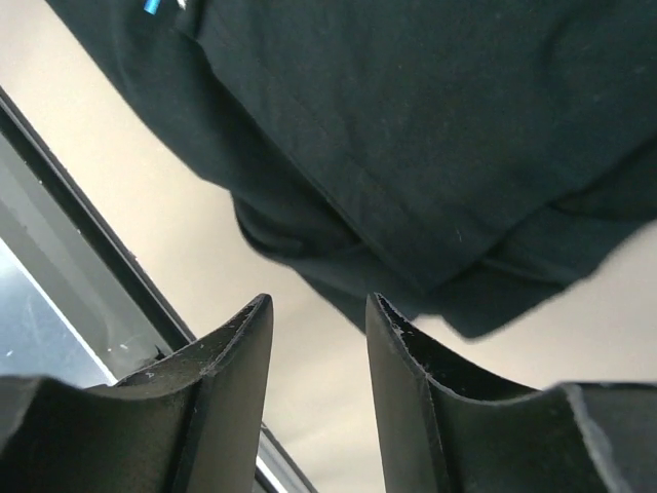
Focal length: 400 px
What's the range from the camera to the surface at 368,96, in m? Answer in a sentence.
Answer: From where the picture was taken, the surface at 368,96 is about 0.179m away.
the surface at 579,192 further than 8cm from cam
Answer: Yes
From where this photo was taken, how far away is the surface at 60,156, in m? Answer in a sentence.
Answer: The estimated depth of the surface at 60,156 from the camera is 0.322m.
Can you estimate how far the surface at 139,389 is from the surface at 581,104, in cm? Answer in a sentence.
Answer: The direct distance between the surface at 581,104 and the surface at 139,389 works out to 16.8cm.
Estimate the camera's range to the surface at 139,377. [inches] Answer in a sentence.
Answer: The distance between the lens and the surface at 139,377 is 3.0in.
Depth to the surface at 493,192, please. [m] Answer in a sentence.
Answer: The range from the camera to the surface at 493,192 is 0.173m.
